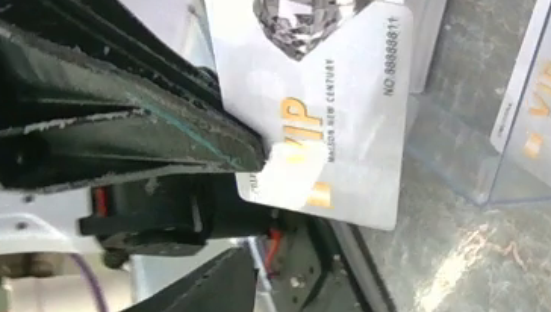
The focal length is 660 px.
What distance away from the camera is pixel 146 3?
0.78 m

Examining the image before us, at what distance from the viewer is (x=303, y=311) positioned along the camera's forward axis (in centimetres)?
52.1

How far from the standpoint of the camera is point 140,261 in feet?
3.31

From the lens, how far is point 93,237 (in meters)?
0.48

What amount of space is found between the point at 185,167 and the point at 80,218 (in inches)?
11.35

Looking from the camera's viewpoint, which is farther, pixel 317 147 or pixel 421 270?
pixel 421 270

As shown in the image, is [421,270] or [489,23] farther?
[421,270]

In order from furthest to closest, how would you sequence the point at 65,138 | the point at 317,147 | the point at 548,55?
the point at 548,55 > the point at 65,138 > the point at 317,147

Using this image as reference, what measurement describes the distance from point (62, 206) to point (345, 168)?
33.0 cm

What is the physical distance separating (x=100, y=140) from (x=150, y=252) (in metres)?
0.30

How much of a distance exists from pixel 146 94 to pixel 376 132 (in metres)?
0.06

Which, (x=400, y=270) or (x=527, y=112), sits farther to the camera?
(x=400, y=270)

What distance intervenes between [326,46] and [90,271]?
3.038ft

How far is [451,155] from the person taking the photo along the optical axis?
36.0cm

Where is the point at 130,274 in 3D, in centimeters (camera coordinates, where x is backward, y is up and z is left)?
(-105.7, -18.2, 21.3)

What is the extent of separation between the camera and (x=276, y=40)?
175 mm

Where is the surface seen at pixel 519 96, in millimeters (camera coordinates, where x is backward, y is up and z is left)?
(-293, 29, -114)

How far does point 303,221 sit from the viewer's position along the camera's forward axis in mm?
513

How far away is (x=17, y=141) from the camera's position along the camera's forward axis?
215 mm

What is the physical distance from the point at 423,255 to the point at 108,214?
221 millimetres

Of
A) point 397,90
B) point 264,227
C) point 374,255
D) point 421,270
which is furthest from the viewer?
point 264,227

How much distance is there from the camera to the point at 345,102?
0.18 m

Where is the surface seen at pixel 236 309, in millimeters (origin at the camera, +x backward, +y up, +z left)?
(-135, -31, 7)
